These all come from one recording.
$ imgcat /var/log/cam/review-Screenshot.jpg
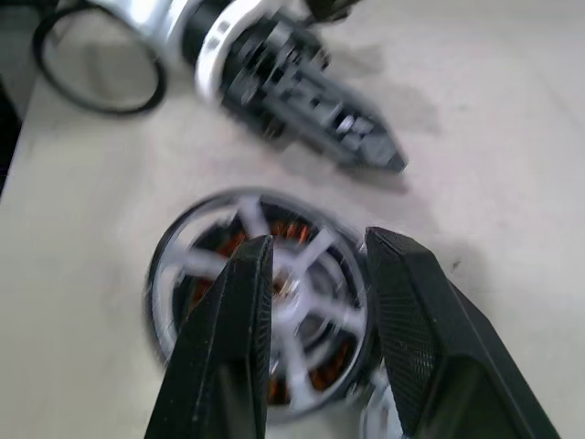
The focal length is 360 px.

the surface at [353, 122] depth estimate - 8 in
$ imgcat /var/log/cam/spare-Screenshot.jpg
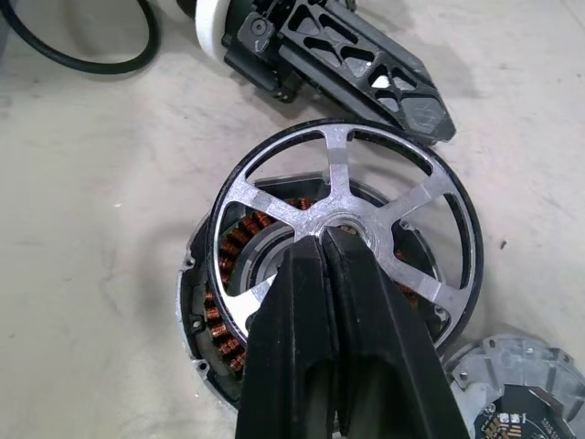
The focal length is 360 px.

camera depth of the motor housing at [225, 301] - 4 in
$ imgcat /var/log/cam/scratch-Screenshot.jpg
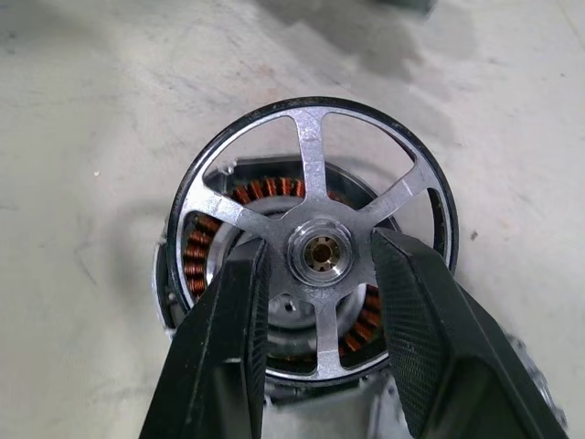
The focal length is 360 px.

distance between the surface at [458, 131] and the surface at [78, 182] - 7 in
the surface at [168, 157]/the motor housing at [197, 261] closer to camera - the motor housing at [197, 261]
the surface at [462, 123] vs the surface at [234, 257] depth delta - 4 in
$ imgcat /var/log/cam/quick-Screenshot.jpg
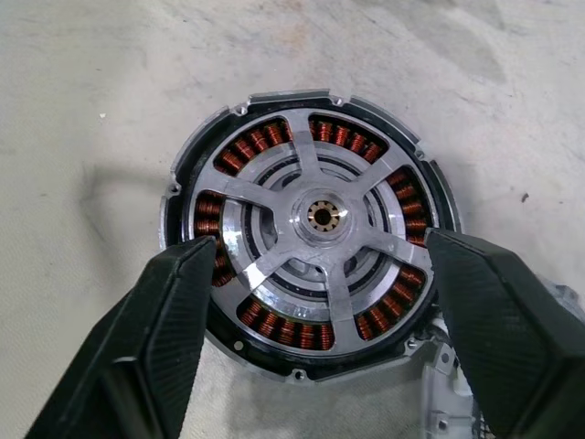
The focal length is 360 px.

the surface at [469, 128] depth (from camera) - 6 in
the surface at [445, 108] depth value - 6 in
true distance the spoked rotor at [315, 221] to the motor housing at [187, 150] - 2 in
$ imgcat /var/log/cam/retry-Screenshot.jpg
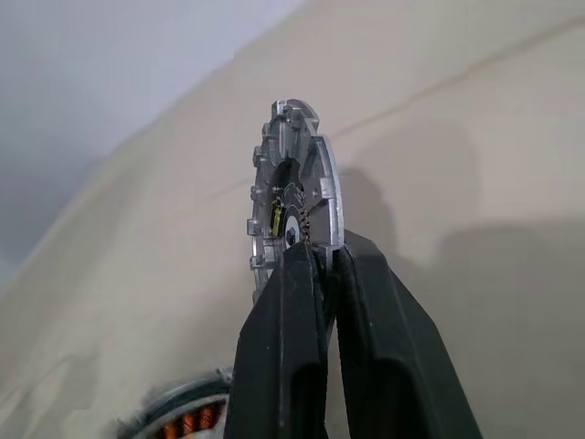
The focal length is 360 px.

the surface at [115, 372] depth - 9 in
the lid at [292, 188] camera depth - 5 in
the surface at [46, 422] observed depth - 11 in
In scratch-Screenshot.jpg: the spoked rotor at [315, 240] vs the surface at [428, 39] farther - the surface at [428, 39]
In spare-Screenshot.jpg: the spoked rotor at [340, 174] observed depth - 4 in
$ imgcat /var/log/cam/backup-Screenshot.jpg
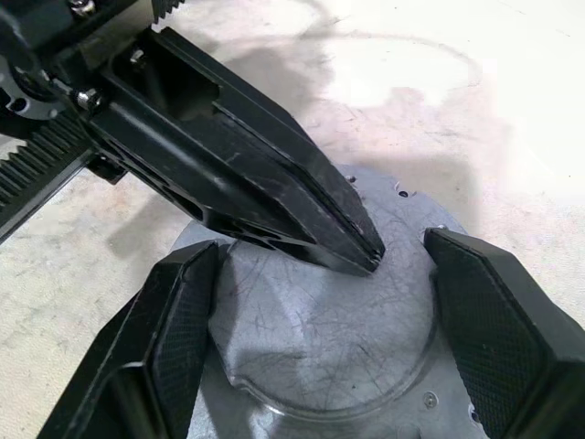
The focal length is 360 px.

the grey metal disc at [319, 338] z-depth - 3 in
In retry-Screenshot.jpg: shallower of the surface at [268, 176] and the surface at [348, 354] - the surface at [348, 354]
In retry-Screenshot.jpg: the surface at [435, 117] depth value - 7 in
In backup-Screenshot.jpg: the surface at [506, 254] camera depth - 3 in
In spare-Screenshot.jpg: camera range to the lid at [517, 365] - 5 in
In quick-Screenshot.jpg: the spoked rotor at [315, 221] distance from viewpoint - 5 in
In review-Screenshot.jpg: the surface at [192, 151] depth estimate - 9 in
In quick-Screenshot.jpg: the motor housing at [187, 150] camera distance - 5 in
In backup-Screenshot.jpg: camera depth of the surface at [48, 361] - 4 in
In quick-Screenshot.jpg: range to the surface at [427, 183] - 5 in
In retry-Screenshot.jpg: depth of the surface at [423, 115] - 7 in
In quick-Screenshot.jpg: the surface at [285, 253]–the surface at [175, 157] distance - 2 in
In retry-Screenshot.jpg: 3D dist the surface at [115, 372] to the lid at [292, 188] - 8 in
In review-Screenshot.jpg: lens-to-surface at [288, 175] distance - 9 in
